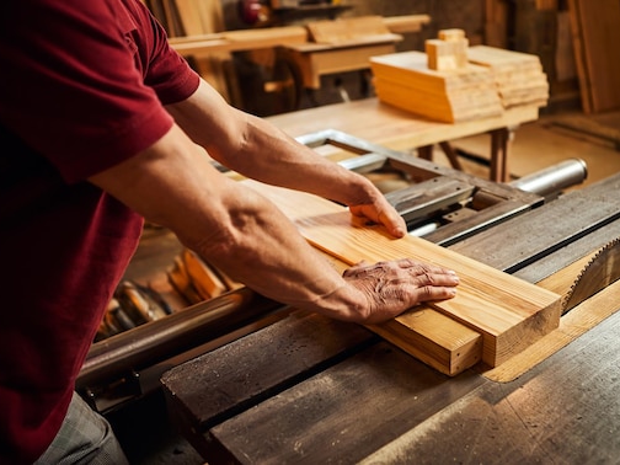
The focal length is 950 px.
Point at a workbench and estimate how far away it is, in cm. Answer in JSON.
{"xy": [411, 129], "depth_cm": 309.1}
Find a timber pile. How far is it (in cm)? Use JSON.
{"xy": [437, 81], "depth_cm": 308.5}
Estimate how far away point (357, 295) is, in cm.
174.5
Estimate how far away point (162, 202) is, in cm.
151.7
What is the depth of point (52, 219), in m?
1.555
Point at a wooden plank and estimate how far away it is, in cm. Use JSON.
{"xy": [477, 288], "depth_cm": 184.3}
